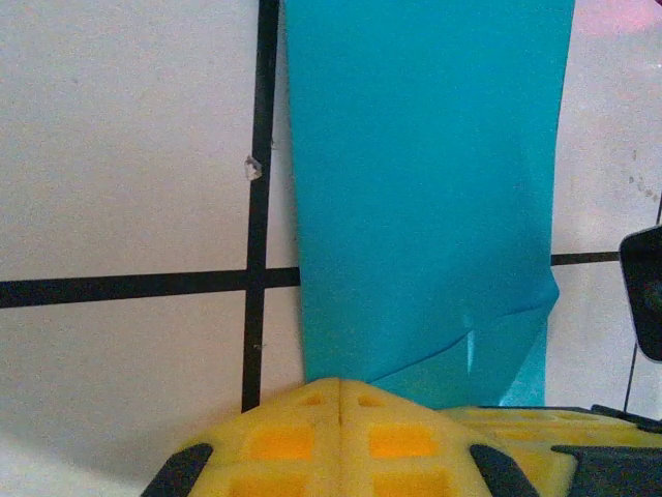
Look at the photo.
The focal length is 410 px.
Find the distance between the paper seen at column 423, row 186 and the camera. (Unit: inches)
about 3.9 in
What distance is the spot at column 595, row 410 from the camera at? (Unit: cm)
about 14.8 cm
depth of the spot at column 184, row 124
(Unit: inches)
about 2.7 in
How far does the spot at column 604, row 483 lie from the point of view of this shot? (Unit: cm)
about 7.5 cm
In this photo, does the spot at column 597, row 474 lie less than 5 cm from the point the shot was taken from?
nope
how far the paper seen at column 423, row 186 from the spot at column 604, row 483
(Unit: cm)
about 6.9 cm
